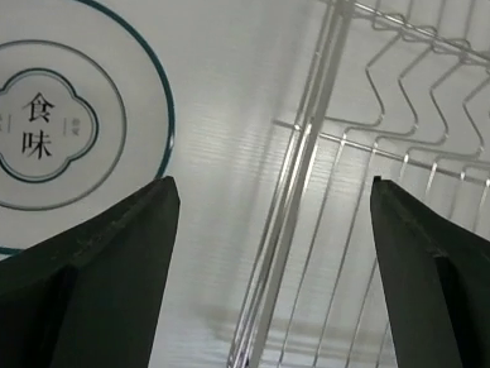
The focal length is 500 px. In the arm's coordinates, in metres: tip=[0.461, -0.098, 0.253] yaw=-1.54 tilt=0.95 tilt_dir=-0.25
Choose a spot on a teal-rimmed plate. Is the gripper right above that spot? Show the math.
Teal-rimmed plate: at (29, 104)
Spot straight below the gripper: (170, 160)
Offset right in the picture ~ -0.096 m
Offset up in the picture ~ 0.041 m
Picture right, in the arm's axes = (cos(yaw), sin(yaw)) = (cos(-1.54), sin(-1.54)) = (0.031, -1.000)
Picture up, in the arm's axes = (-sin(yaw), cos(yaw)) = (1.000, 0.031)
Move = offset right * picture right + offset up * picture up = -0.096 * (0.031, -1.000) + 0.041 * (1.000, 0.031) = (0.038, 0.097) m
New position = tip + move = (0.461, -0.098) + (0.038, 0.097) = (0.499, -0.001) m
Length of the move = sqrt(0.038**2 + 0.097**2) = 0.104 m
Lined up (within 0.02 m)? 0.104 >= 0.02, so no
